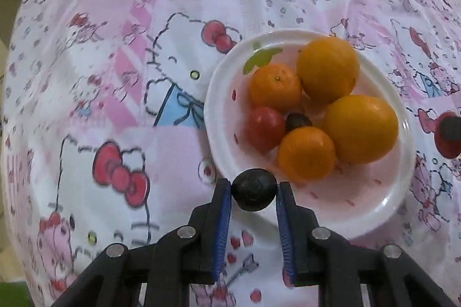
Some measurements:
Since the white plate near (400, 181) won't move, the small dark round fruit near (253, 195) must go to the right in the image to meet it.
toward the small dark round fruit near (253, 195), the camera-relative depth direction for the white plate near (400, 181): closer
